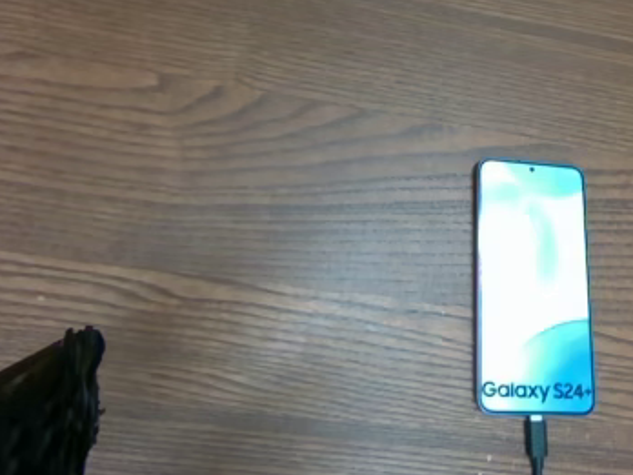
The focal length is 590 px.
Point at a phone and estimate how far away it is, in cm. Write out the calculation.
Location: (535, 335)
Opposite edges: (532, 162), (536, 413)
Apparent span = sqrt((536 - 532)^2 + (413 - 162)^2) = 251 px
True span: about 15.6 cm
Distance = focal length * true span / apparent span = 590 * 15.6 / 251 = 36.7 cm
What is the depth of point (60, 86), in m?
0.363
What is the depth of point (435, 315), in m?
0.365
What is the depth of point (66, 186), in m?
0.347
